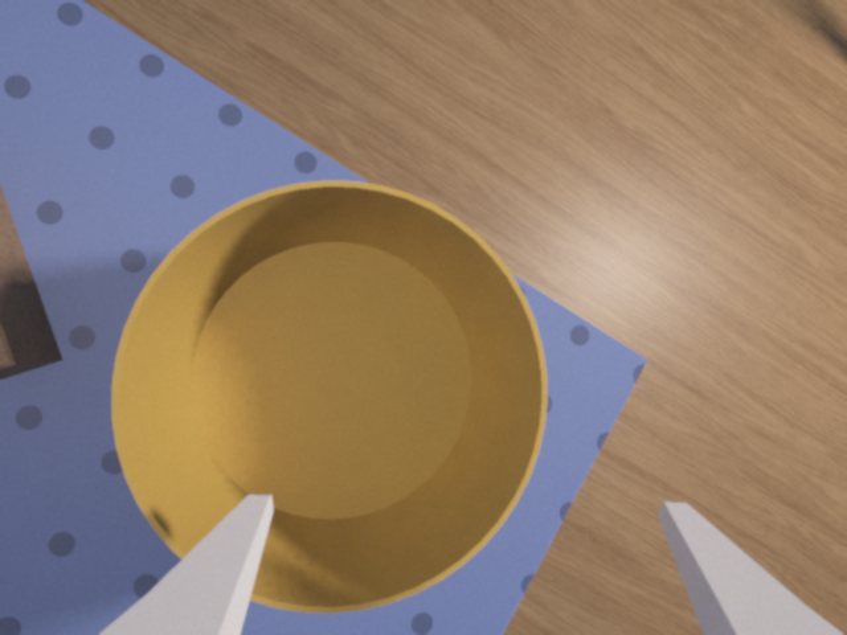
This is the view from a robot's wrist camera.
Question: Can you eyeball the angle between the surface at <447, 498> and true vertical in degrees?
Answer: About 9 deg

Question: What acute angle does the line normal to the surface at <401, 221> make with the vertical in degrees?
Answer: About 85 deg

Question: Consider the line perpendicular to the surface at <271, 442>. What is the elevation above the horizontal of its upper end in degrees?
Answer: About 90 deg

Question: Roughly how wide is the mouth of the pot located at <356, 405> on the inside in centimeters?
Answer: About 10.2 cm

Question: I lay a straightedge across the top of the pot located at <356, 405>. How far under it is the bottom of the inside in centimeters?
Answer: About 4.9 cm

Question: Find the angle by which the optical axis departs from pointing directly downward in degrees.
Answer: About 10 deg

